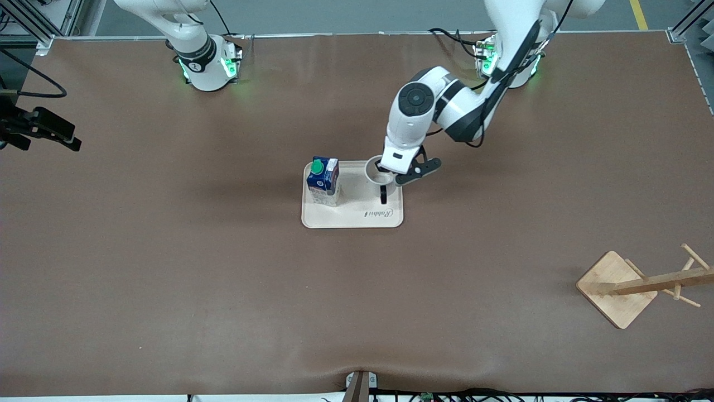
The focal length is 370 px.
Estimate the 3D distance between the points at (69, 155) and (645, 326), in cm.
179.6
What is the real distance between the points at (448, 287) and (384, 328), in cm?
21.0
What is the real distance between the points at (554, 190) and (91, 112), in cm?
155.9
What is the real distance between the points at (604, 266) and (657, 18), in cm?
233.2
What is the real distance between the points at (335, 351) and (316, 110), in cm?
76.2
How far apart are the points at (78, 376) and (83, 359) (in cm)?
4.1
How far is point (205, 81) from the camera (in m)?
1.242
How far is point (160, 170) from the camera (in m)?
1.182
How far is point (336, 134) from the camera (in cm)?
121.6
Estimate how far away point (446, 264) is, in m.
1.056
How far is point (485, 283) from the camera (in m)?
1.036
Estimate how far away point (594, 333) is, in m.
0.984
